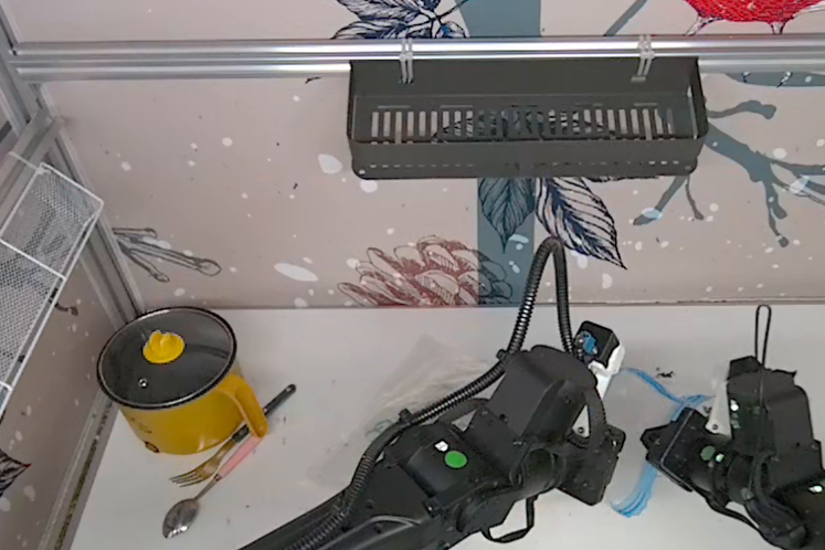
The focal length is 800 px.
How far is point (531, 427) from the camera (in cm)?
58.1
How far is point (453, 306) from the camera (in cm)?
127.2
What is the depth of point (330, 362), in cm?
115.2
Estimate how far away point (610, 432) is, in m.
0.685
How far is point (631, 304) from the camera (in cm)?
126.7
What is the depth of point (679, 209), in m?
1.152
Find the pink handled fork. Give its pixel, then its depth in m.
(190, 498), 1.009 m
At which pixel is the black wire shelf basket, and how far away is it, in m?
(413, 118), 0.956 m
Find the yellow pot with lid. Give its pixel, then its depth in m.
(177, 383), 0.983 m
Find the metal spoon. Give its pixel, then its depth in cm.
(181, 516), 101.0 cm
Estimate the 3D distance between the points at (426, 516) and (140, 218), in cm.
82.4
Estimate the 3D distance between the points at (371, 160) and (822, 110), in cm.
58.0
